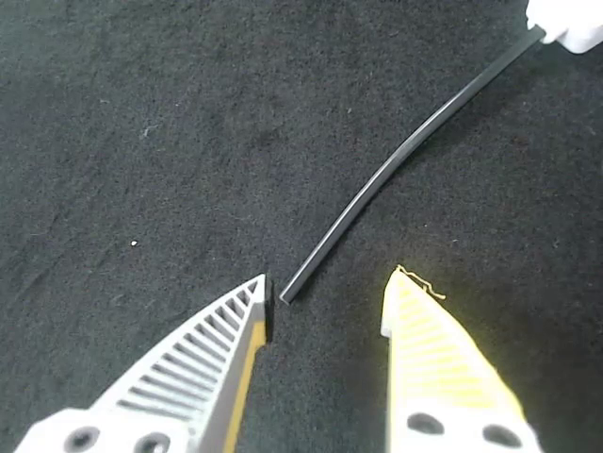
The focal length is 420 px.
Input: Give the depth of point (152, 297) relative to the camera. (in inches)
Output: Point (152, 297) sits about 7 inches away.
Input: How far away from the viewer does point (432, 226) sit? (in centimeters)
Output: That's 15 centimeters.
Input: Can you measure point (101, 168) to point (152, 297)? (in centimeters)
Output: 7 centimeters
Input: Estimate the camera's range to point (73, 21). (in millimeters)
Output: 232 millimeters from the camera.
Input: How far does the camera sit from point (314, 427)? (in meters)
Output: Somewhere near 0.14 meters.
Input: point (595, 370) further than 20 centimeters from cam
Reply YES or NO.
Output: NO
